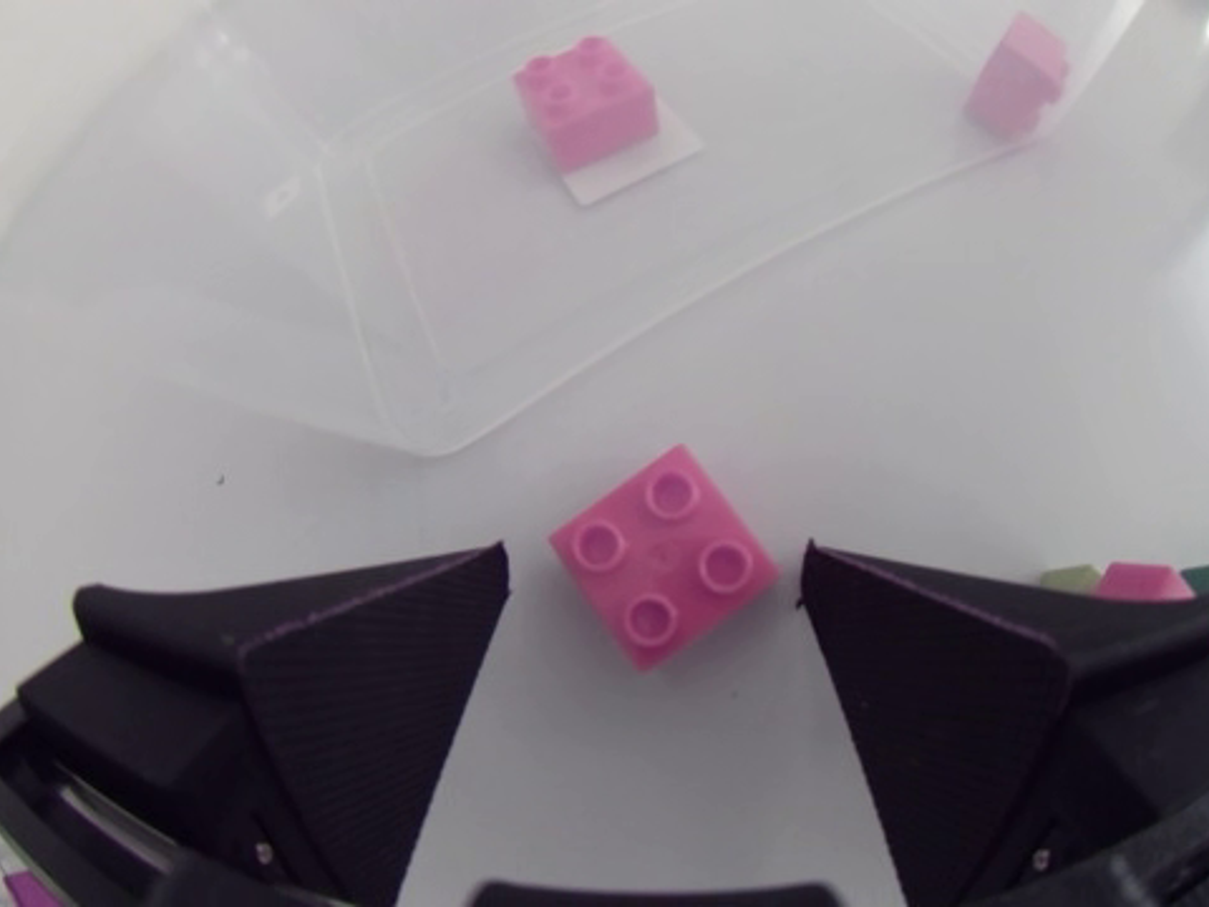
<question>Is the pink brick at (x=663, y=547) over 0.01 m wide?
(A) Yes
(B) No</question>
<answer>A</answer>
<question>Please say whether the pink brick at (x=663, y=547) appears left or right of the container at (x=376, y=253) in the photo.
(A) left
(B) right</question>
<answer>B</answer>
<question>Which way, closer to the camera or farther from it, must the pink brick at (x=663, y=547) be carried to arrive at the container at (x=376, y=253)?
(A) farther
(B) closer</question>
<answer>A</answer>
